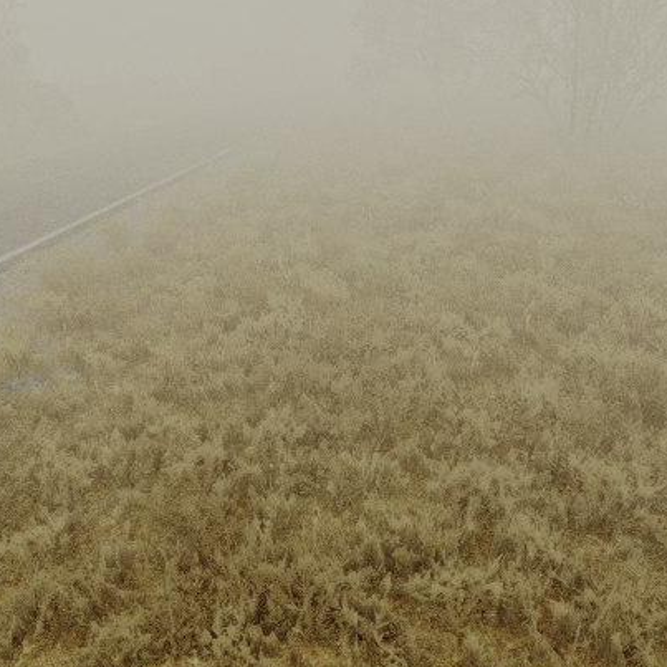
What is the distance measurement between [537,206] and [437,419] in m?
8.05

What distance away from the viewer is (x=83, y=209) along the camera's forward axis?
39.4 feet

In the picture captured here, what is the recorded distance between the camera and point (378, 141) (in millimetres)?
20320

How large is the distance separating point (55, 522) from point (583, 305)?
742 centimetres

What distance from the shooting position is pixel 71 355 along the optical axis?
6.25 metres

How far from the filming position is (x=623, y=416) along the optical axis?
5.96 m

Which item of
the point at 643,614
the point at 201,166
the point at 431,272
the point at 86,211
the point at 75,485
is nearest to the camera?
the point at 643,614

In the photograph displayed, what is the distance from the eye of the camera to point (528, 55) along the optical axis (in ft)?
57.7

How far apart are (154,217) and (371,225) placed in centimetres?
487

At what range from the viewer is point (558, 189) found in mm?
13205

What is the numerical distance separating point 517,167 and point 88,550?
15.1 meters

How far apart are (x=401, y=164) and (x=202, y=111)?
72.4 feet

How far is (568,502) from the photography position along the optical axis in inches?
192

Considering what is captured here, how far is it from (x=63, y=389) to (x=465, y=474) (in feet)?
14.5

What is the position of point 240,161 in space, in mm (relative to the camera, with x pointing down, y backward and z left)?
(-5986, -17549, 3234)

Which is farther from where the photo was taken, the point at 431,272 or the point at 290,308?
the point at 431,272

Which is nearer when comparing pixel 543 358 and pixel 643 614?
pixel 643 614

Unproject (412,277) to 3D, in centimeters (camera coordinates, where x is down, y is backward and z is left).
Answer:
(-101, -933, -130)

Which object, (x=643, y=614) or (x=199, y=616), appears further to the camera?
(x=643, y=614)

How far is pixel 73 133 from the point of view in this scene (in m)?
22.8

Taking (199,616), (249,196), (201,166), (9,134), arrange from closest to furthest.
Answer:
(199,616), (249,196), (201,166), (9,134)

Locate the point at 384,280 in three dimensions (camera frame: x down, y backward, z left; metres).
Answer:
(-0.84, -8.14, -0.72)

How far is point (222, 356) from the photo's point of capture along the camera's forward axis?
645 centimetres
